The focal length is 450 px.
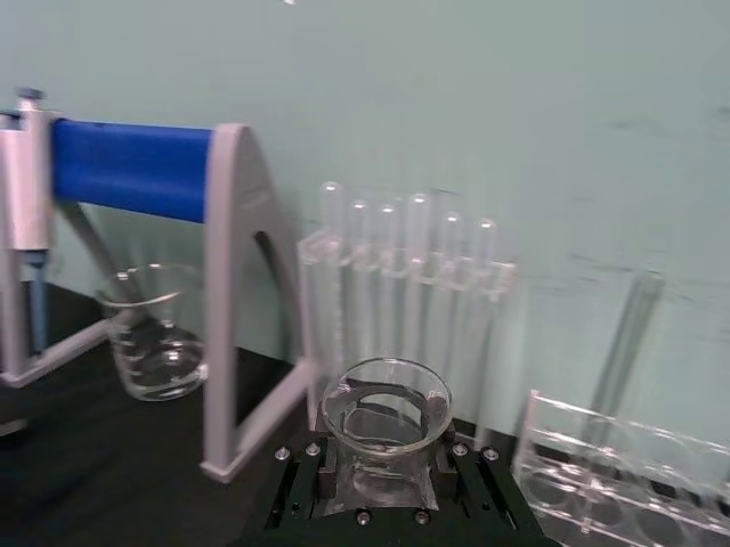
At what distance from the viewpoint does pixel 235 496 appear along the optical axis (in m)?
0.354

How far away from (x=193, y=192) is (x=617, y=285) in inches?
12.47

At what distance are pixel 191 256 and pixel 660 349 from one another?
477 millimetres

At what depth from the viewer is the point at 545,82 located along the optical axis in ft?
0.948

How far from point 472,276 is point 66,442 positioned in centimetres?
38.9

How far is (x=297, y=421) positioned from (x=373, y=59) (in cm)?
32.3

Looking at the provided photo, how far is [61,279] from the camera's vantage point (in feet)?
2.256

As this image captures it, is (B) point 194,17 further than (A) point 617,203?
Yes

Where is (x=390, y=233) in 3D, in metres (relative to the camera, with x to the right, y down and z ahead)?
(0.021, -0.030, 0.331)

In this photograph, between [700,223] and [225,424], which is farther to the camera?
[225,424]

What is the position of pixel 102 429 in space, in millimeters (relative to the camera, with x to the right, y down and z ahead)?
(-246, 147, 421)

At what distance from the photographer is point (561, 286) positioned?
337 millimetres

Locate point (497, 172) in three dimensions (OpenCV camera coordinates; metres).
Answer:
(0.099, -0.074, 0.326)

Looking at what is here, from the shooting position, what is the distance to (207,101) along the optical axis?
42.7 cm

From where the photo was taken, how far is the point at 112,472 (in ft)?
1.234

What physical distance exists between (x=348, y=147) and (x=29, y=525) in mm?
380

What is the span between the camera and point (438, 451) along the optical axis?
0.142 metres

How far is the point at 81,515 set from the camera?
13.34 inches

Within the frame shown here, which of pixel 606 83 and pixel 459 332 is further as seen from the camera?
pixel 459 332

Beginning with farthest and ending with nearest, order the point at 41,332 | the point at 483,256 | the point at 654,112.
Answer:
the point at 41,332 > the point at 483,256 > the point at 654,112

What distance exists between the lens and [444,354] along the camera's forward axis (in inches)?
16.07

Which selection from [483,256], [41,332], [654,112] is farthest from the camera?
[41,332]

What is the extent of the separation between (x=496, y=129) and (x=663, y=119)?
0.099m
